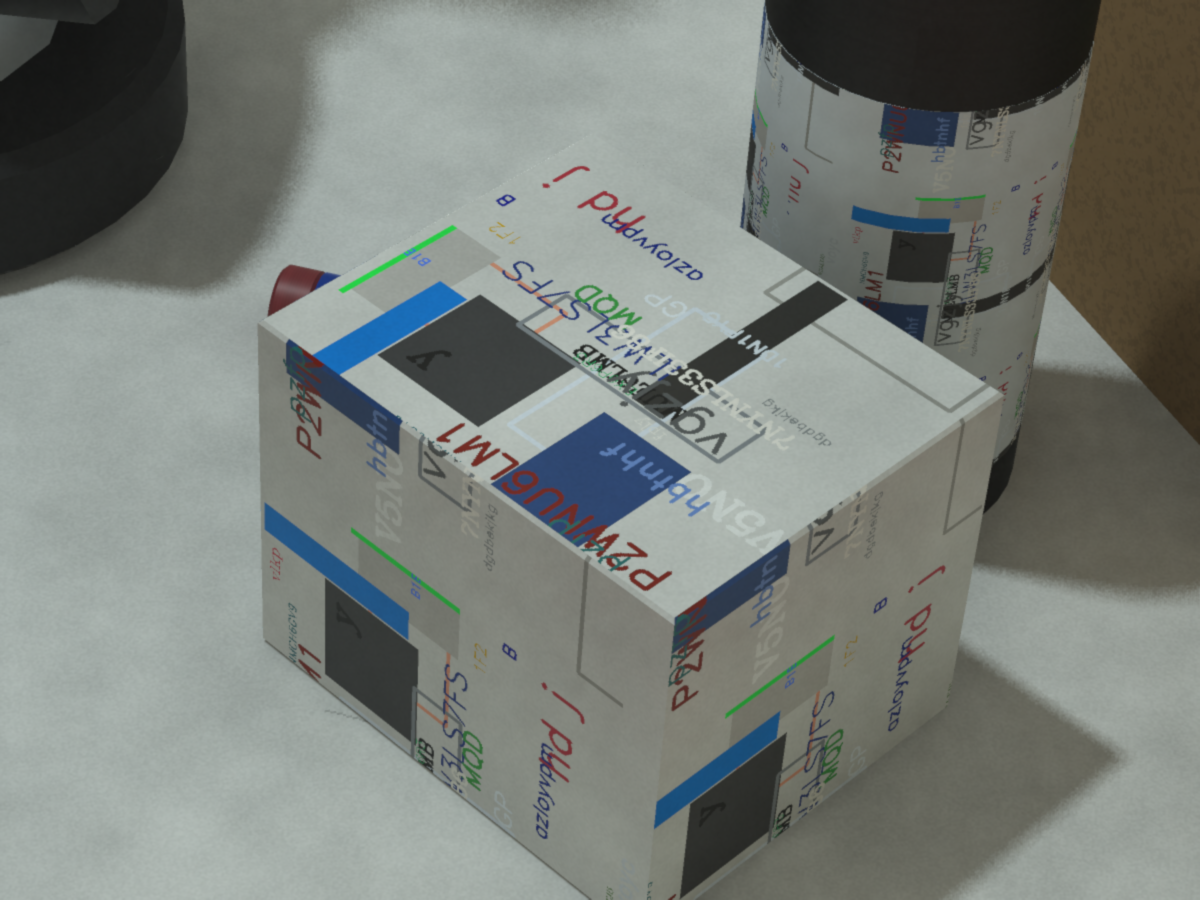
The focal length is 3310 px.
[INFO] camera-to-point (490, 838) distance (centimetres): 66.3
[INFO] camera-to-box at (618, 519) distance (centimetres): 60.5
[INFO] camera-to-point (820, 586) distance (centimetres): 62.2
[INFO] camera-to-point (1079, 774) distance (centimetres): 68.5
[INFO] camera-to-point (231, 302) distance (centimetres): 78.2
